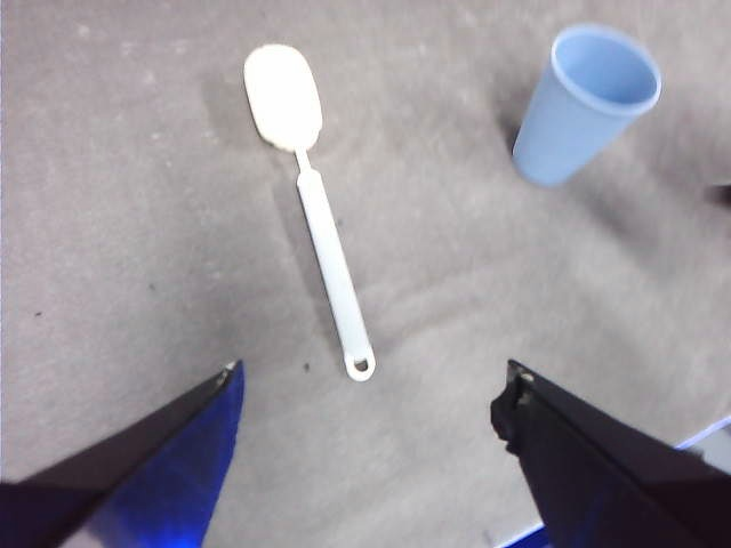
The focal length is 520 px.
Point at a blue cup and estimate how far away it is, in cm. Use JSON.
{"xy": [600, 80], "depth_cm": 42.1}
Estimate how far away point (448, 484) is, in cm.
33.9
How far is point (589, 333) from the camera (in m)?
0.402
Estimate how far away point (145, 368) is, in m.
0.345
